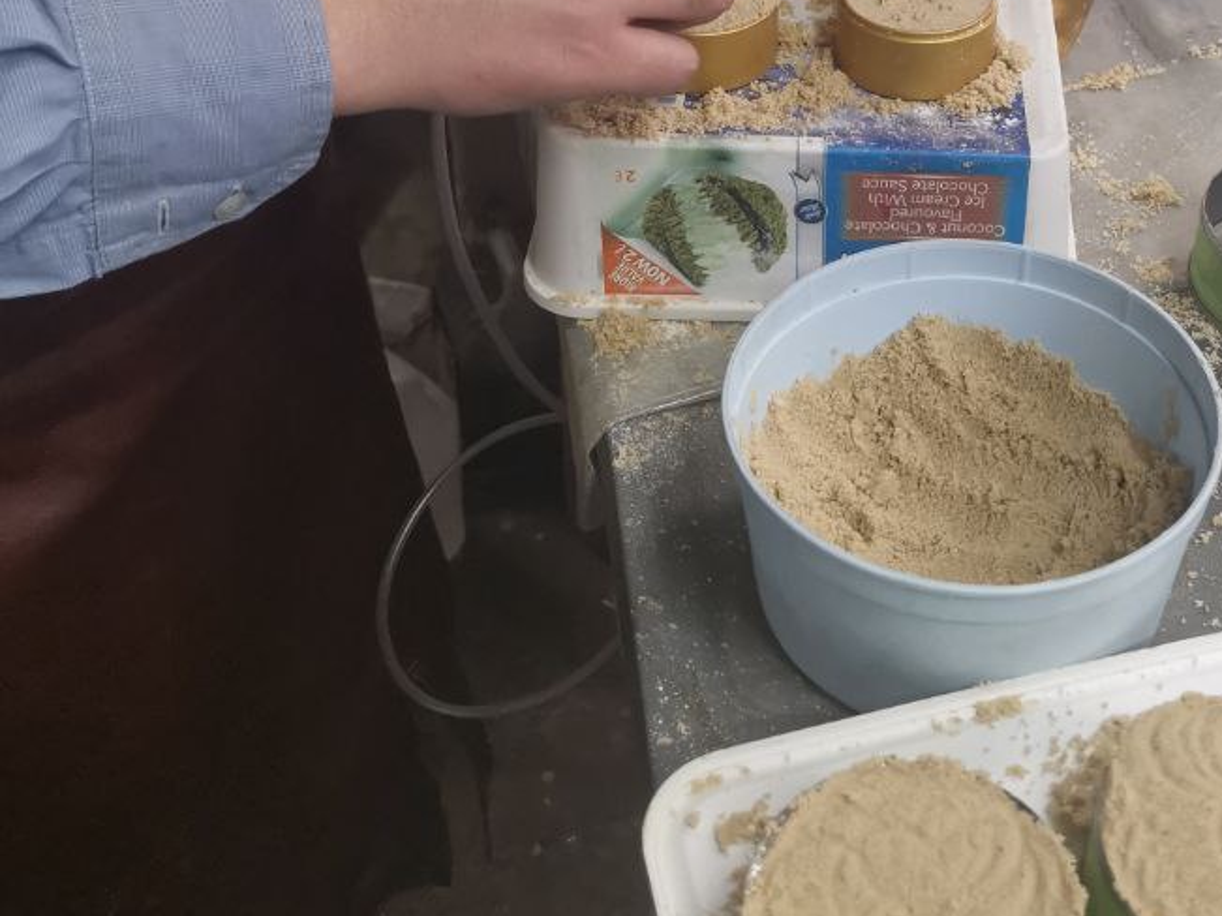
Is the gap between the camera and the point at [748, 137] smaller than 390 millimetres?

No

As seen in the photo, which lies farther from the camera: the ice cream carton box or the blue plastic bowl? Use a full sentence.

Between the ice cream carton box and the blue plastic bowl, the more distant from the lens is the ice cream carton box.

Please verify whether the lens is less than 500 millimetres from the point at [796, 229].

No

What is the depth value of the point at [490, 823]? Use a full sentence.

The distance between the lens and the point at [490, 823] is 1216 millimetres.

